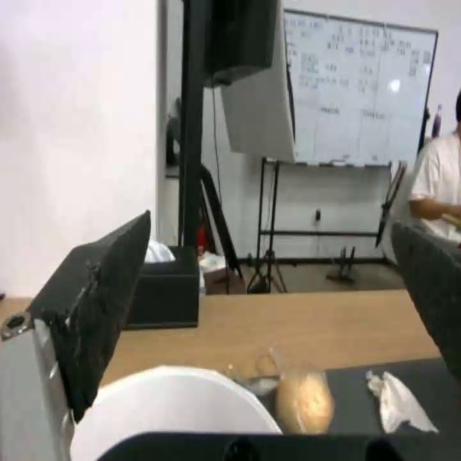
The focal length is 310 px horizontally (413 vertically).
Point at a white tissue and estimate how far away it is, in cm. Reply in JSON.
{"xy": [400, 407], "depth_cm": 47.0}
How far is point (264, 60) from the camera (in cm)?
63.8
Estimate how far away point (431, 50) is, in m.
2.979
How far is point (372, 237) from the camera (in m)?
3.458
